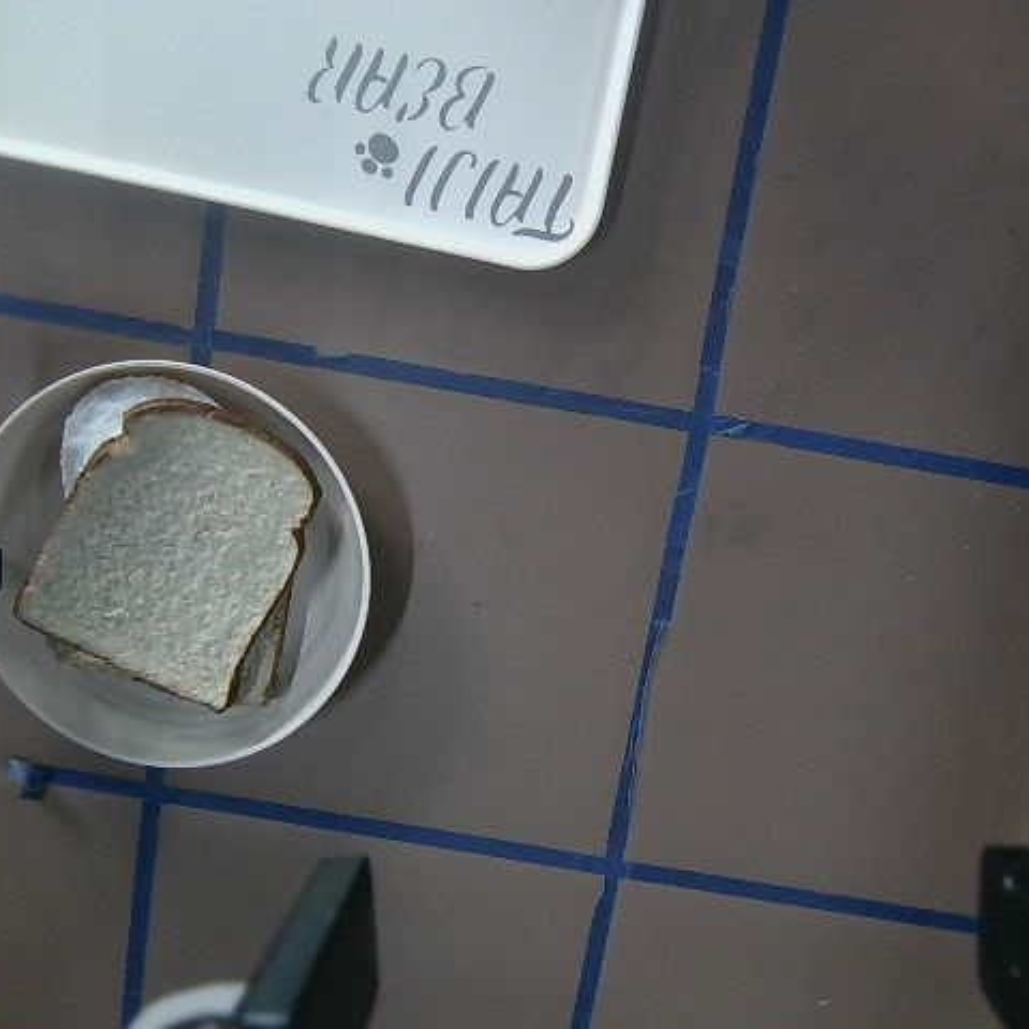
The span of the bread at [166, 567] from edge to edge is 10.4 cm.
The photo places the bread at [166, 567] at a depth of 45.7 cm.
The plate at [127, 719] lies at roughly 50.5 cm from the camera.
